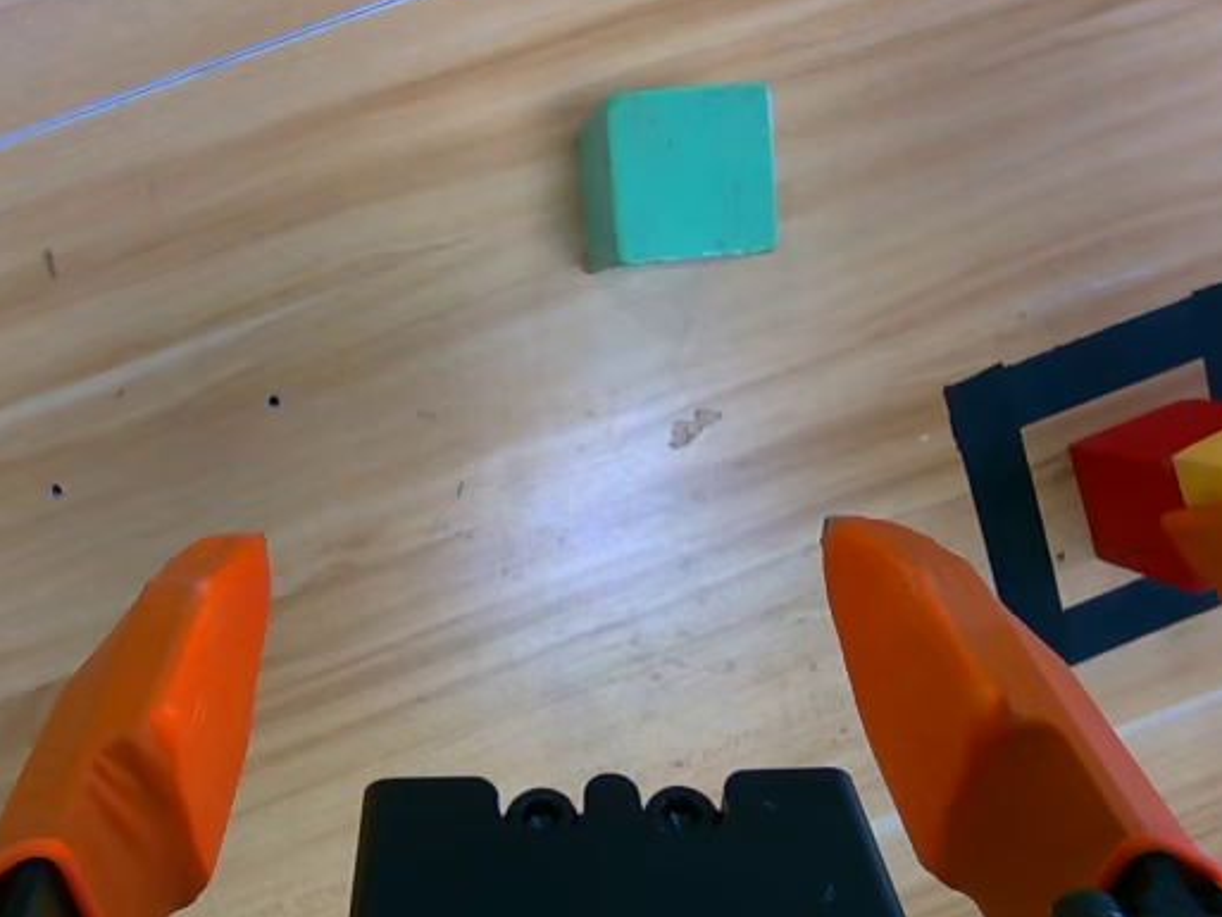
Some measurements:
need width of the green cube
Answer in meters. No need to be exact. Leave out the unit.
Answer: 0.05
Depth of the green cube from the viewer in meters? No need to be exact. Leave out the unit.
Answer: 0.22
